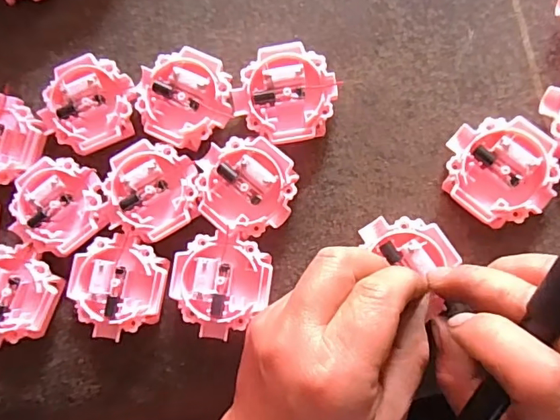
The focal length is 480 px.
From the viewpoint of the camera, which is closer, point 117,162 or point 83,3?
point 117,162

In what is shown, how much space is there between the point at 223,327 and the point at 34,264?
0.113 metres

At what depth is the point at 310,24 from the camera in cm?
27.6

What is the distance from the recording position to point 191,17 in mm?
287

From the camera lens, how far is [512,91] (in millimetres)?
259

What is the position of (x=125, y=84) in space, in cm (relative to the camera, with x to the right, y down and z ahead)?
(-8.8, -7.1, 27.8)

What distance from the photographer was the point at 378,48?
0.888 feet

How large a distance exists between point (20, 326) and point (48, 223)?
0.189ft

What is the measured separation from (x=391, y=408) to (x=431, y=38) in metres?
0.194

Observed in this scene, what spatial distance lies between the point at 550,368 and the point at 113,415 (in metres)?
0.234

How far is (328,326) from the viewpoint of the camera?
0.197 meters

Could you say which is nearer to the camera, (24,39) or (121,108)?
(121,108)

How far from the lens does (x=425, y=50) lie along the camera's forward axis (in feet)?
0.878

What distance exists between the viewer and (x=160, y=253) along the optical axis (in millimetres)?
264

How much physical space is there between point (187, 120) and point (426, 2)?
148 millimetres

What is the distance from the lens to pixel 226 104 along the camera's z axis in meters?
0.267

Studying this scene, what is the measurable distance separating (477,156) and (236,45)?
147 millimetres

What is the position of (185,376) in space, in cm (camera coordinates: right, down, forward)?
(-5.2, 9.3, 26.8)

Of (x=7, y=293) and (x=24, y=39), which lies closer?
(x=7, y=293)

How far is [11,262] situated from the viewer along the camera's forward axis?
27.3 cm

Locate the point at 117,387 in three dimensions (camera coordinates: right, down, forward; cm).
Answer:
(-9.2, 10.1, 27.3)
